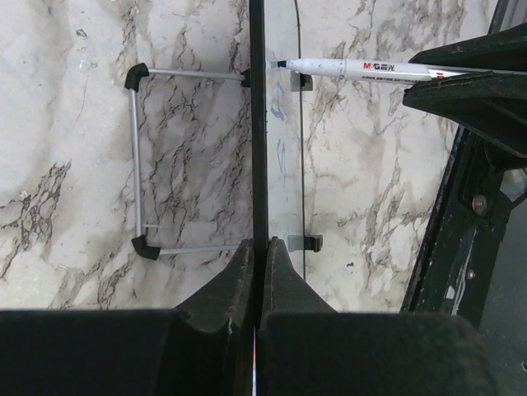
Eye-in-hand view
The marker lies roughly 10.1cm from the fingertips.
